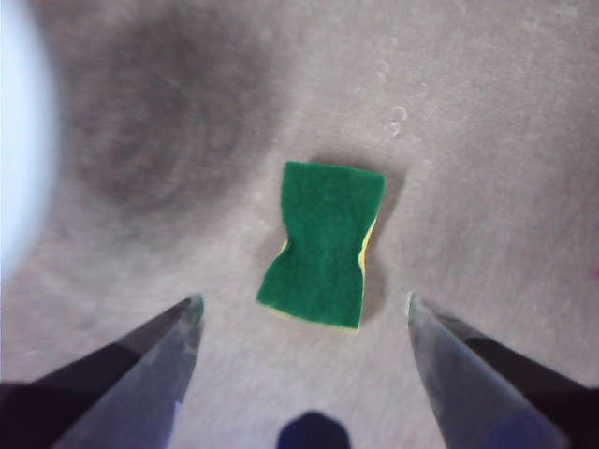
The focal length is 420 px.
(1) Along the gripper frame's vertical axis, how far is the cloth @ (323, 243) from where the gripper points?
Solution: down 3.4cm
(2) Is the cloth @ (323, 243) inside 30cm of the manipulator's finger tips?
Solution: yep
